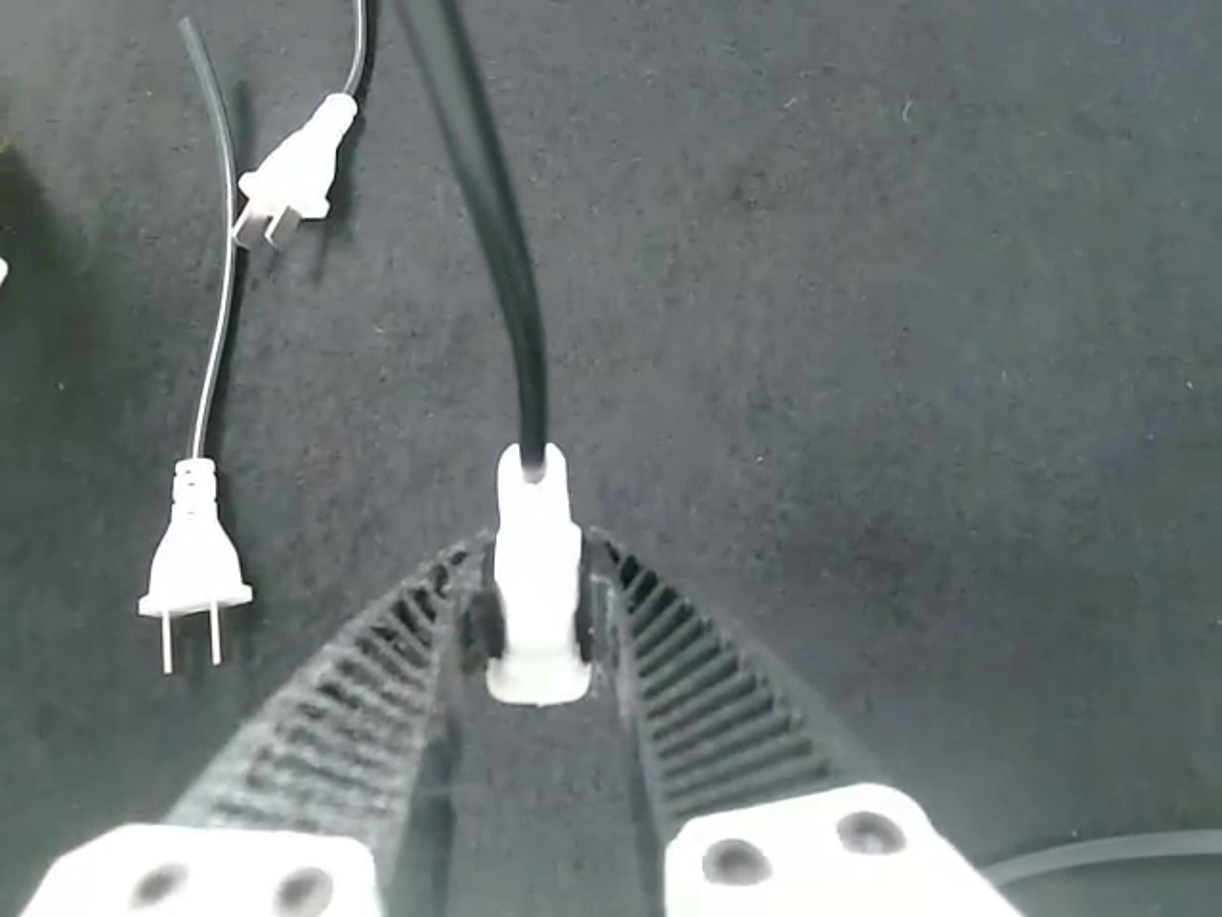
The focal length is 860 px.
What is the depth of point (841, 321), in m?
0.220
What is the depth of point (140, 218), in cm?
24.8
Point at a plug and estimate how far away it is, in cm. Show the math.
Position in the image: (193, 560)
Endpoints: (155, 556), (243, 580)
Span in pixels = sqrt((243 - 155)^2 + (580 - 556)^2) = 91 px
Real span: about 2.2 cm
Depth = focal length * real span / span in pixels = 860 * 2.2 / 91 = 20.8 cm
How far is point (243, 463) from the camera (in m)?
0.226
